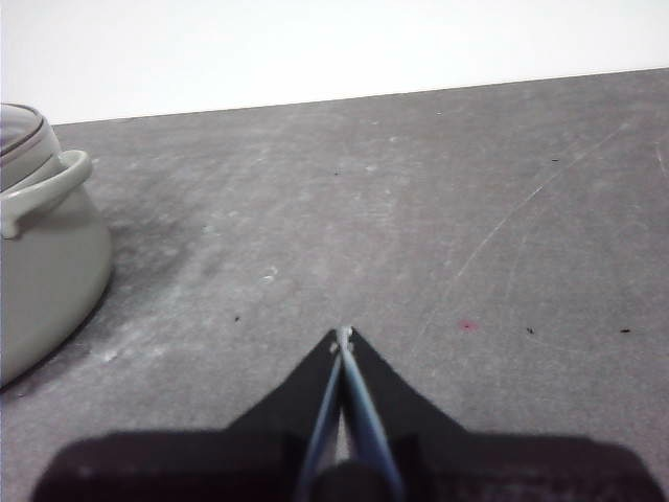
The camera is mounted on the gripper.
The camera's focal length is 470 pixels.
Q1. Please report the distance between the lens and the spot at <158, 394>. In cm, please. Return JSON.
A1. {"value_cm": 28.8}

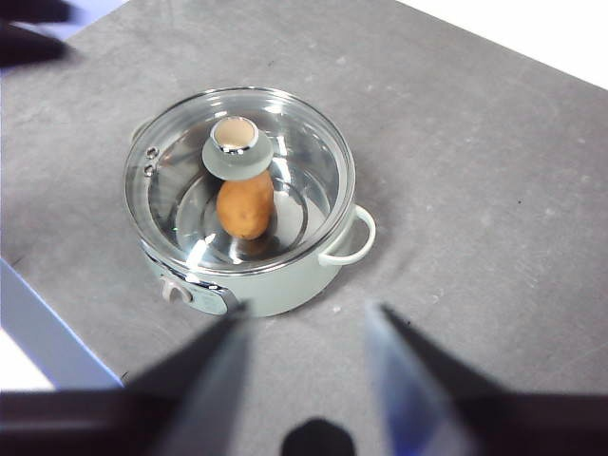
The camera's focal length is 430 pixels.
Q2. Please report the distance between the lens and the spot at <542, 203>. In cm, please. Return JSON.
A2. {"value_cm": 58.9}

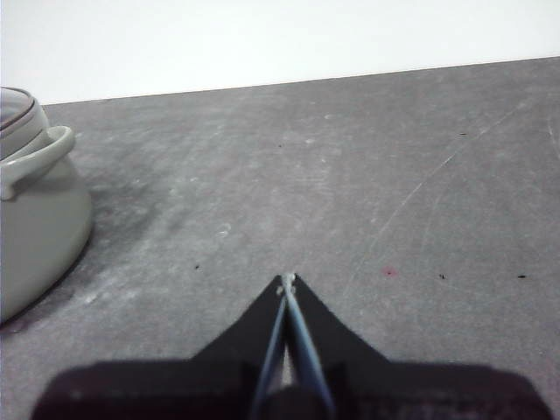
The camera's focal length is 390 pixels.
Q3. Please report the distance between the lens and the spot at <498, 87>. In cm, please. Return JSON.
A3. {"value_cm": 58.5}

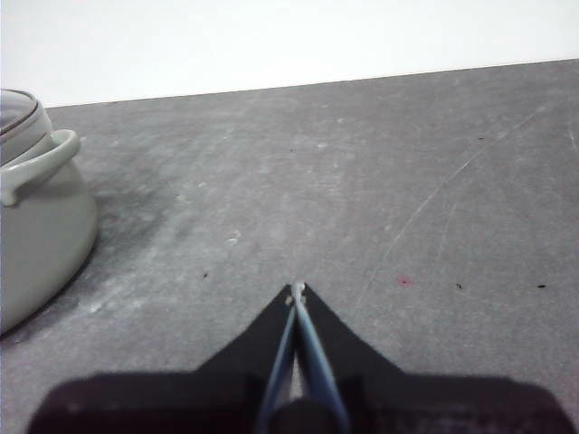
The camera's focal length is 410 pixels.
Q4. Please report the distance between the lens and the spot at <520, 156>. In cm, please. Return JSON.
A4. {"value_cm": 42.5}

